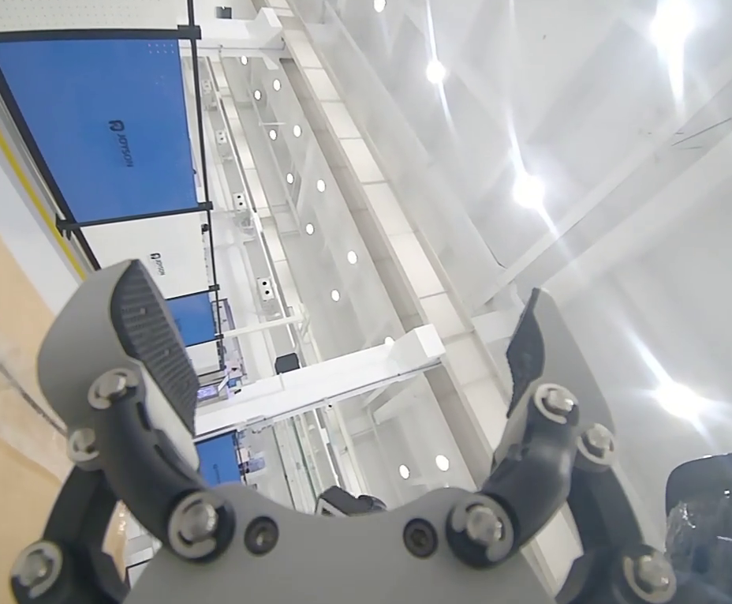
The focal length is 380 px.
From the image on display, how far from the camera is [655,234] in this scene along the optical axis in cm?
381.1

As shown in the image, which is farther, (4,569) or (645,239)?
(645,239)

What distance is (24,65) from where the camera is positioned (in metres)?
1.69

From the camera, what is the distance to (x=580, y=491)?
0.263 ft

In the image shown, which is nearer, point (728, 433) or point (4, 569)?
point (4, 569)

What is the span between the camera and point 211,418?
614.2cm

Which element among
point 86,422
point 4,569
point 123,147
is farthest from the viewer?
point 123,147

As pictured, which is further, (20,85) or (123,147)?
(123,147)

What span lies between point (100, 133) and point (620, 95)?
15.256 ft

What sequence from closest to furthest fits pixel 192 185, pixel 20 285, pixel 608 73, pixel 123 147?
pixel 20 285 < pixel 123 147 < pixel 192 185 < pixel 608 73

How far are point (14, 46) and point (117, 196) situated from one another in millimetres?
1169

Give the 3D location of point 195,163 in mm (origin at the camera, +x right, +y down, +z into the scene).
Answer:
(-1291, -1052, 2686)

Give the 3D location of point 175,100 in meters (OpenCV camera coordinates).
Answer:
(-1.210, -1.279, 2.195)

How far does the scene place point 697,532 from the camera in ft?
1.41

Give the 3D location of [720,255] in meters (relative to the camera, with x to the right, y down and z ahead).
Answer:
(3.228, -0.414, 3.422)

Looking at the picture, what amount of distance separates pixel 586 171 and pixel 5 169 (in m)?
5.13

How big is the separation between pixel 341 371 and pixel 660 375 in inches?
162.11

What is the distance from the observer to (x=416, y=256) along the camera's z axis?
243.75 inches

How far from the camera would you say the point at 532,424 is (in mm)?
83

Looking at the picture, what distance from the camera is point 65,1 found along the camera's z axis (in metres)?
1.52

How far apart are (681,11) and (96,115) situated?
189.11 inches

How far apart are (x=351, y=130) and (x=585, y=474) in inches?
295.70

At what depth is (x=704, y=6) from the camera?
2.90 metres
